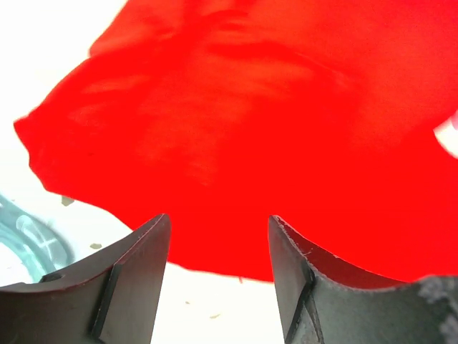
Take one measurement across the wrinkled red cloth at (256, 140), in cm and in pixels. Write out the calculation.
True span ~ 44.4 cm
Edge pixels: (21, 140), (435, 140)
Apparent span = 435 - 21 = 414 px
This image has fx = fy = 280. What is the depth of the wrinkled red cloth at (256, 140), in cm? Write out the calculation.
Distance from the camera = focal length * true span / apparent span = 280 * 44.4 / 414 = 30.0 cm
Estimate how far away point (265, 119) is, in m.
0.293
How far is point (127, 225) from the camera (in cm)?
30.2
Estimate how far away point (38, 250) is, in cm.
29.6
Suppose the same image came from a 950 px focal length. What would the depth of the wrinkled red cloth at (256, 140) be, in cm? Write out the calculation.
Distance from the camera = focal length * true span / apparent span = 950 * 44.4 / 414 = 101.9 cm
